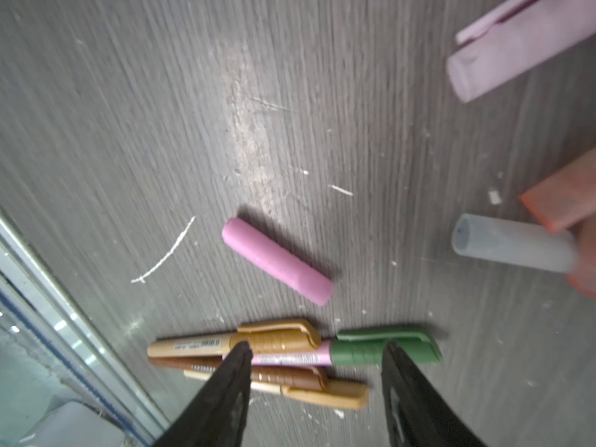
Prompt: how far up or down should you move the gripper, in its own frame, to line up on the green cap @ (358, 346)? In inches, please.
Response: For the arm to point straight at the green cap @ (358, 346), its up/down shift in the gripper's own frame is 1.5 inches down.

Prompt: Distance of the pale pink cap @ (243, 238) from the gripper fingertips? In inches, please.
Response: The gap between the jaw tips and the pale pink cap @ (243, 238) is about 2.2 inches.

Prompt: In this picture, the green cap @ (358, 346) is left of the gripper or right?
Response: Aligning the TCP with the green cap @ (358, 346) requires a shift to the right.

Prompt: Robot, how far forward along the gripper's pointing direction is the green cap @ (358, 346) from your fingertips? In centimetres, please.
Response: Only counting the approach direction, the green cap @ (358, 346) is forward of the fingertip plane by 3.2 centimetres.

